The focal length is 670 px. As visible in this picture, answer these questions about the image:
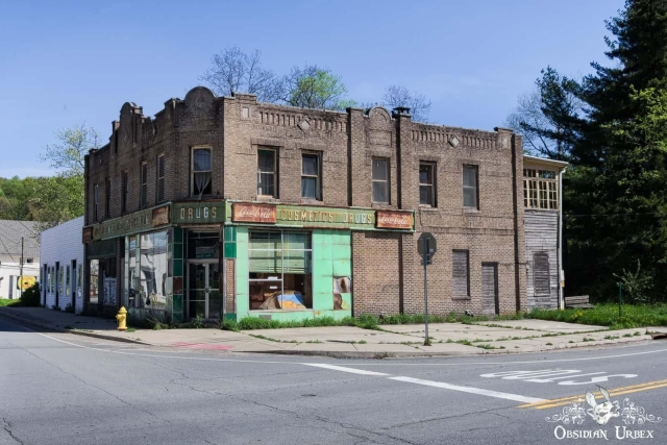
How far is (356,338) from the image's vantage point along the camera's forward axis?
63.5 ft

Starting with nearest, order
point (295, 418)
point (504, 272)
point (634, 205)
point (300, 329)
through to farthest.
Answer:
point (295, 418), point (300, 329), point (504, 272), point (634, 205)

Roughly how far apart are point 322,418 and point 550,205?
24.1 meters

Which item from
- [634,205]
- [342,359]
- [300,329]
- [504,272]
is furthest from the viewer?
[634,205]

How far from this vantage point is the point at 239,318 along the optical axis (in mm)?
21844

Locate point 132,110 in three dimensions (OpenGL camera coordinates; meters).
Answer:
(-8.14, 4.52, -27.03)

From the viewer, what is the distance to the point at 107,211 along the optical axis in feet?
101

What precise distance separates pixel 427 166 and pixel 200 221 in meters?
9.40

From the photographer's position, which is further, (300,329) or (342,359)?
(300,329)

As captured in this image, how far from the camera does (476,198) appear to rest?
2725 centimetres

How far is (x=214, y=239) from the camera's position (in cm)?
2248

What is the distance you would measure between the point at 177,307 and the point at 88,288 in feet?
38.8

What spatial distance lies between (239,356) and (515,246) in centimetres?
1566

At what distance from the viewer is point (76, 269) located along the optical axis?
34.7 m

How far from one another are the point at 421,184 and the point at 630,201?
50.3 feet

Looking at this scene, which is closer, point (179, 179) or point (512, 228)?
point (179, 179)

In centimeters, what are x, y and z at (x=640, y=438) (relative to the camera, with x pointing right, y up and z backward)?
(331, -233, -719)

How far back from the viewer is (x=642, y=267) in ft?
115

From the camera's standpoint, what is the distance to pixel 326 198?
23.9 meters

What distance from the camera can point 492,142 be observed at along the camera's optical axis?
2773 cm

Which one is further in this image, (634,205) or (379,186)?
(634,205)

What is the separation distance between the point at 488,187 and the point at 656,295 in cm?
1270

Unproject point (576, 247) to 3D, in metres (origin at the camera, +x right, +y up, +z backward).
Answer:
(15.81, -1.62, -43.28)
